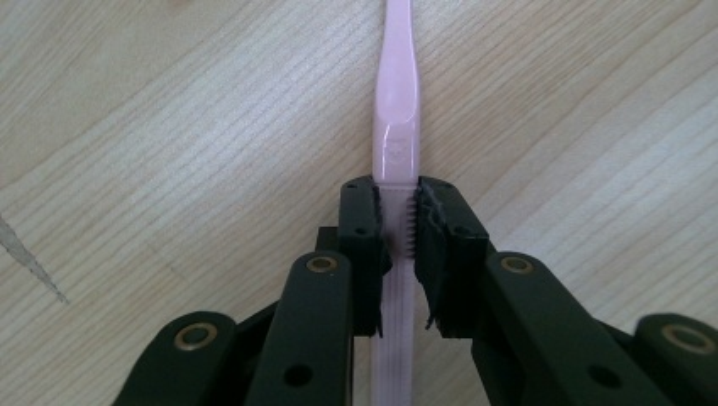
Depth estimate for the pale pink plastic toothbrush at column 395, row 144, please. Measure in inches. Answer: 3.5 inches
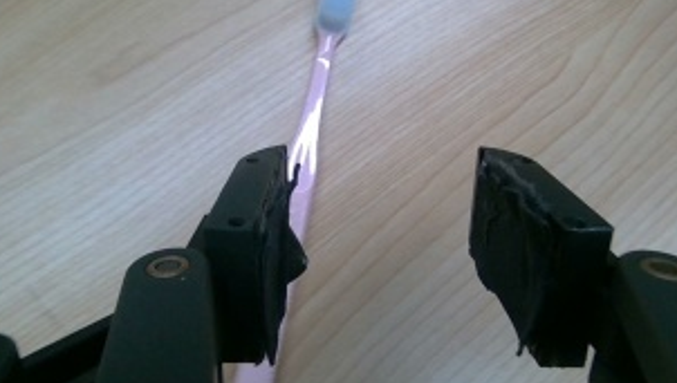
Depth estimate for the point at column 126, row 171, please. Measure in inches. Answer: 6.4 inches
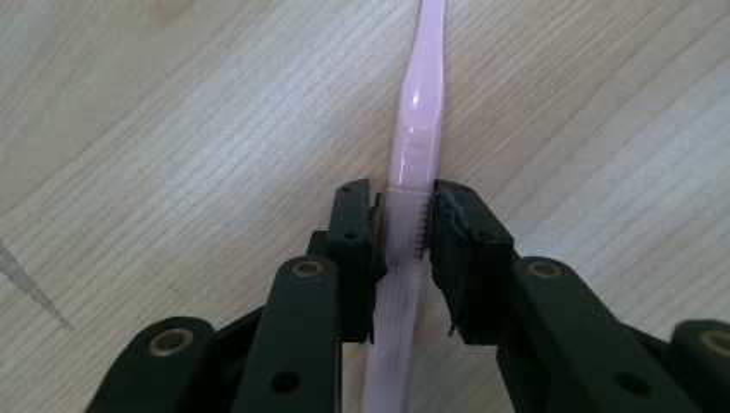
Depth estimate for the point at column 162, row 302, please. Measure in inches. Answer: 4.6 inches
